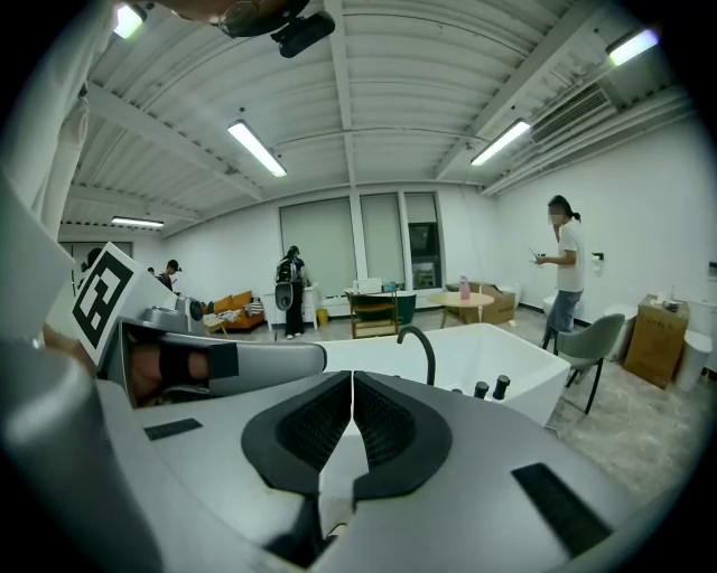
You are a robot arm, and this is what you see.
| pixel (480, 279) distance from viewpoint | 3.27 m |
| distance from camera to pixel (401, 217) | 3.25 m |
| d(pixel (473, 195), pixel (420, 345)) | 3.90 m |
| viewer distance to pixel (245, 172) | 2.23 m |
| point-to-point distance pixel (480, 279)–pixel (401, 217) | 2.20 m |
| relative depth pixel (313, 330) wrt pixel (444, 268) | -0.49 m |
